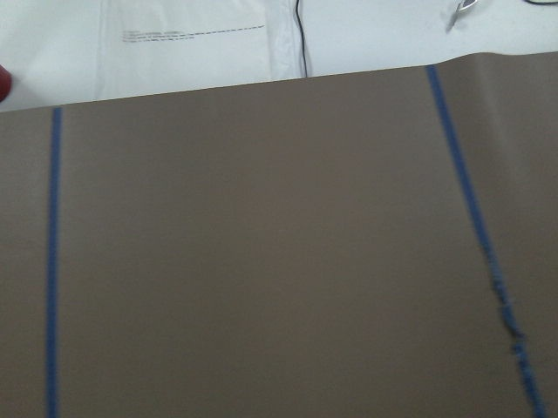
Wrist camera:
Compute the depth of pixel (283, 124) in camera coordinates. Give it in millimeters.
Answer:
Estimated at 422mm.
Note to self: check how much farther pixel (249, 39) is from the camera than pixel (42, 166). Give it in millimeters.
Answer:
161mm behind.
Identify whichever of pixel (252, 57) and pixel (426, 173) lies farther from the camera.
Answer:
That's pixel (252, 57).
Tell me the distance between pixel (426, 173) and pixel (42, 166). Give it in millimeters.
Answer:
389mm or so.
Compare pixel (217, 48) with pixel (442, 89): which one is closer to the camera?
Answer:
Pixel (442, 89), by the look of it.
Judging from the image, how far is pixel (283, 124) from pixel (217, 48) (millimeters)?
Answer:
Just about 228mm.
